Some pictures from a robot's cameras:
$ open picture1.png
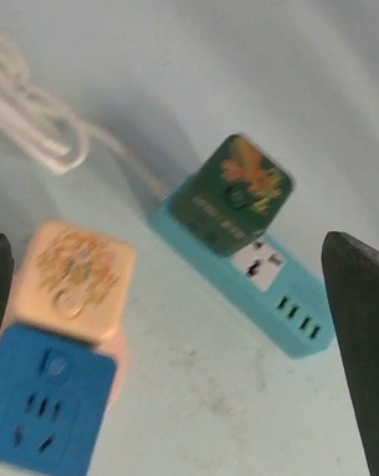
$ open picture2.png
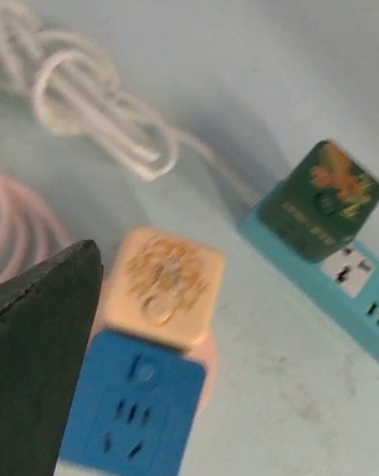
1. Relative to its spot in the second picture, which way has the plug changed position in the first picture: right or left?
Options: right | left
left
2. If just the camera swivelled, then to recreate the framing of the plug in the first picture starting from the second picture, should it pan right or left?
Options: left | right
right
